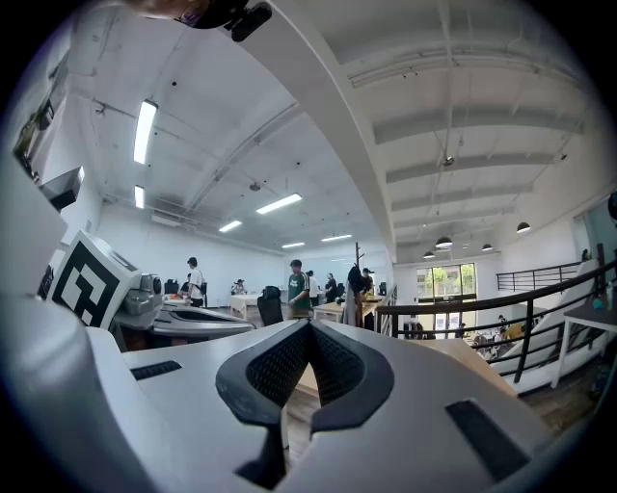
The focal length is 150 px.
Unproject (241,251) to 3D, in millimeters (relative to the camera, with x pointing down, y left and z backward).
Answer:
(159, 2763, -5582)

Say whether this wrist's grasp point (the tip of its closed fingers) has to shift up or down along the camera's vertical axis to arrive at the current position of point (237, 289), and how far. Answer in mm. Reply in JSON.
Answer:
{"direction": "down", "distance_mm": 1475}

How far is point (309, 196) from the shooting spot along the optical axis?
4.088m

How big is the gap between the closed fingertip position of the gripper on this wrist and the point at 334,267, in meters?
6.056

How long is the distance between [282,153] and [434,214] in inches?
213.66

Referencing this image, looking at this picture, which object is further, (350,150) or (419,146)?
(419,146)

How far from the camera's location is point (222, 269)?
4.848 metres

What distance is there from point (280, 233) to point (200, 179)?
418.9 cm

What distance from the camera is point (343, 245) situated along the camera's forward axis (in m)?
6.176

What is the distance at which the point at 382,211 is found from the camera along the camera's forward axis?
1.786m

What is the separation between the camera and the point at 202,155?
83.15 inches

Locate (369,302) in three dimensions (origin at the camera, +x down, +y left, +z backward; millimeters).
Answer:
(1170, -1280, -2847)

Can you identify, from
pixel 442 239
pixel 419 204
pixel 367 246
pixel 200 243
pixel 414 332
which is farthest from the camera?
pixel 367 246

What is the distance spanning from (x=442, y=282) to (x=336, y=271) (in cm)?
494.7

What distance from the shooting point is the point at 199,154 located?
2.061 metres

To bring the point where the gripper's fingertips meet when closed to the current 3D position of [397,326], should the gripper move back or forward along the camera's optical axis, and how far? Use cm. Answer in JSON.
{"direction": "forward", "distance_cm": 97.1}

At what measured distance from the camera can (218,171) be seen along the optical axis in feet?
8.069

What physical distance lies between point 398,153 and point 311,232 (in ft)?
15.179

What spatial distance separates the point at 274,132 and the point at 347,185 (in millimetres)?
2314

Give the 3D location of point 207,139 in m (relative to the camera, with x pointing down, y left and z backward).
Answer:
(-1.799, 1.677, -1.766)

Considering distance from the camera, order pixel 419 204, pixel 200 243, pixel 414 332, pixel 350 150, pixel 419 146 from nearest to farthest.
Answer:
pixel 350 150
pixel 414 332
pixel 419 146
pixel 419 204
pixel 200 243

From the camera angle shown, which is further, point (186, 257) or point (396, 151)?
point (186, 257)

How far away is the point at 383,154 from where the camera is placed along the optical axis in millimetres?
2487

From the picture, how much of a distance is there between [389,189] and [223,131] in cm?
404.6

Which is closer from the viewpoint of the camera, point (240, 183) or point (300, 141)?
point (300, 141)

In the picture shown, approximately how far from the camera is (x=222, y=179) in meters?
2.726

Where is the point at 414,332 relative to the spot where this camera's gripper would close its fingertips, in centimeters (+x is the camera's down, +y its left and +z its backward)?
(70.7, -94.2, -91.6)
